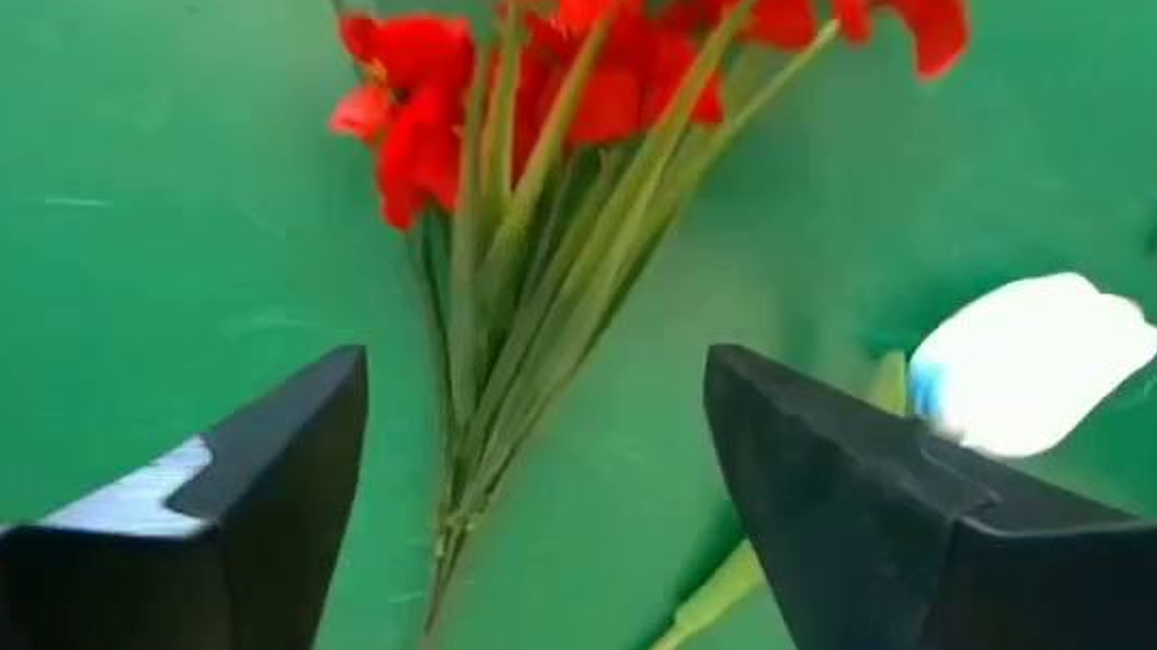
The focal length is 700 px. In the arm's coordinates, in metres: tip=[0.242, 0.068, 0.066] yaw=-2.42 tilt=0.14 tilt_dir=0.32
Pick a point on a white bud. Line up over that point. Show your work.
White bud: pixel (1029, 365)
Spot straight below the gripper: (564, 266)
Offset right in the picture ≈ 0.103 m
Offset up in the picture ≈ -0.016 m
Picture right, in the arm's axes = (cos(yaw), sin(yaw)) = (cos(-2.42), sin(-2.42)) = (-0.751, -0.661)
Picture up, in the arm's axes = (-sin(yaw), cos(yaw)) = (0.661, -0.751)
Move = offset right · picture right + offset up · picture up = 0.103 · (-0.751, -0.661) + (-0.016) · (0.661, -0.751) = (-0.088, -0.056) m
Target = tip + move = (0.242, 0.068) + (-0.088, -0.056) = (0.154, 0.012) m
Length of the move = √((-0.088)² + (-0.056)²) = 0.104 m
Lined up to begin with (within 0.02 m)? 0.104 ≥ 0.02, so no
